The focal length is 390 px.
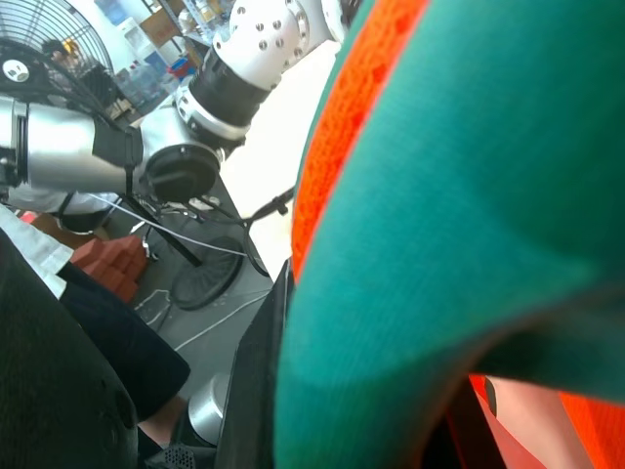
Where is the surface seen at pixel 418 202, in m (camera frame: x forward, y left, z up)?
(0.048, -0.014, 0.004)

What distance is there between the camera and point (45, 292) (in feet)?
0.729

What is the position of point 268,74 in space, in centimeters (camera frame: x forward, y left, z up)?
(27.8, 2.8, 11.6)

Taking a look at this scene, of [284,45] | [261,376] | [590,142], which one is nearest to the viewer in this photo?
[590,142]

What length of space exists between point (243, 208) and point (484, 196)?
0.442 metres

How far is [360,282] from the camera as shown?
52 millimetres

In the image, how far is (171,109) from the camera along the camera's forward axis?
12.08 inches

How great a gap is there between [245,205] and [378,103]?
1.442 ft

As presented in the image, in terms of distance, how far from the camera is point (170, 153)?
30.1 centimetres

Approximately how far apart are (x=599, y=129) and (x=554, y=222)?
0.011 meters

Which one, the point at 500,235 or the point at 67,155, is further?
the point at 67,155

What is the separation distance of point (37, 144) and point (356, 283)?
0.313 meters

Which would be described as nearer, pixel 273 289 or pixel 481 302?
pixel 481 302

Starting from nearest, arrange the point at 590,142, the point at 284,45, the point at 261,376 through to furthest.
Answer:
1. the point at 590,142
2. the point at 261,376
3. the point at 284,45

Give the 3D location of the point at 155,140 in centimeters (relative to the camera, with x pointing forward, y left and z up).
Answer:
(30.4, 12.0, 7.5)

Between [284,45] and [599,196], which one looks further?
[284,45]

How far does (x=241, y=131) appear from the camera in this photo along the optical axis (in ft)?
1.025

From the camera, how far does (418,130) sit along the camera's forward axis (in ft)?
0.154

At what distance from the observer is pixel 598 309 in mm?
53

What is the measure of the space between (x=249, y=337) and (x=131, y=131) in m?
0.291

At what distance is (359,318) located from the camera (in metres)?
0.052

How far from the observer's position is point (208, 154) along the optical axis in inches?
12.31

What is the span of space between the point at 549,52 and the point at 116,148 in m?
0.316
